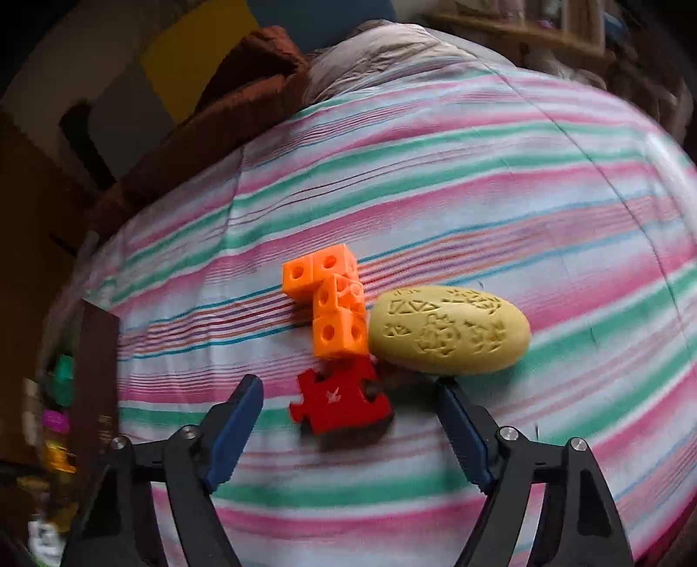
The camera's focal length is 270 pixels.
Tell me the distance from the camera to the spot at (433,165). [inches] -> 6.8 in
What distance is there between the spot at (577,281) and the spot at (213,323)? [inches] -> 9.4 in
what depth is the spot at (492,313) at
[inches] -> 4.0 in
